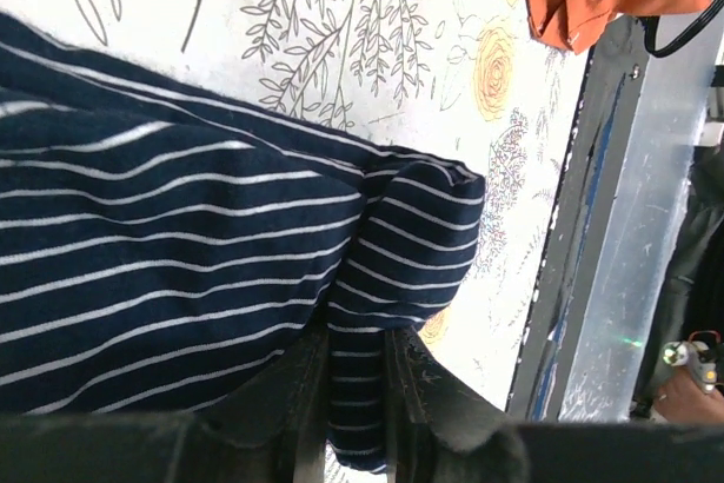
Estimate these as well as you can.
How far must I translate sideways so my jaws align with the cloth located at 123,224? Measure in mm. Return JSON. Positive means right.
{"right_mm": -43}
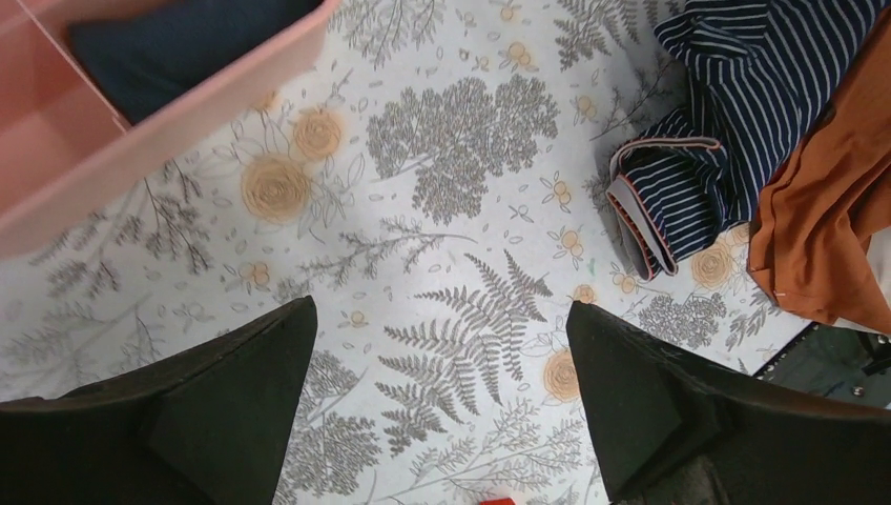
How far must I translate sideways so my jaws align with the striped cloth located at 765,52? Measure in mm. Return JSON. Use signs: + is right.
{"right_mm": 201}
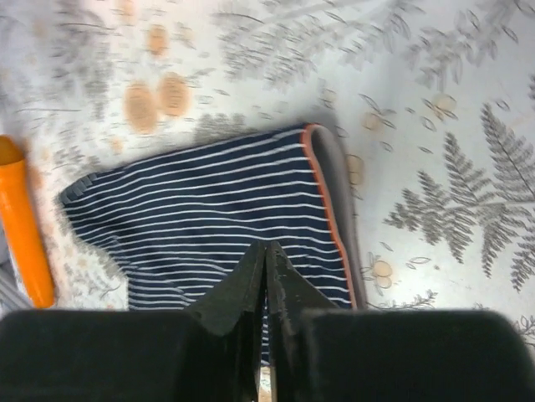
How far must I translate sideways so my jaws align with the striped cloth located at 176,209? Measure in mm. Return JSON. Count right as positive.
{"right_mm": -70}
